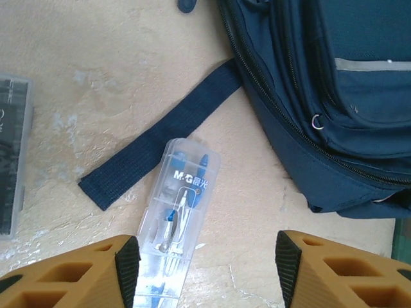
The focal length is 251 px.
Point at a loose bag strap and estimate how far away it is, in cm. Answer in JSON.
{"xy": [160, 135], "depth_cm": 18.3}
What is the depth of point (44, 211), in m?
0.148
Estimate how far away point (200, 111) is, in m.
0.199
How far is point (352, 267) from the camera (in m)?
0.070
